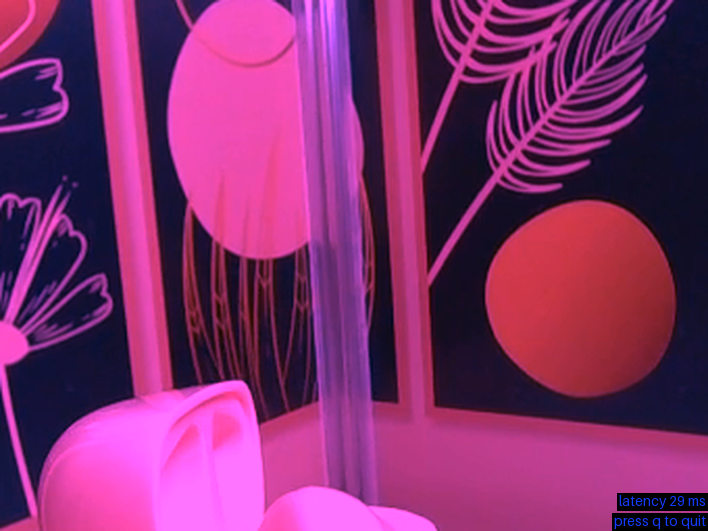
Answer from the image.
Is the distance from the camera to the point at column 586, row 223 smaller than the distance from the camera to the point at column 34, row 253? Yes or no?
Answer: no
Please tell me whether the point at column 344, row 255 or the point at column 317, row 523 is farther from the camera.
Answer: the point at column 344, row 255
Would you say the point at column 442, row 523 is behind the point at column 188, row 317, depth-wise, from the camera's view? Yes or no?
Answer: yes
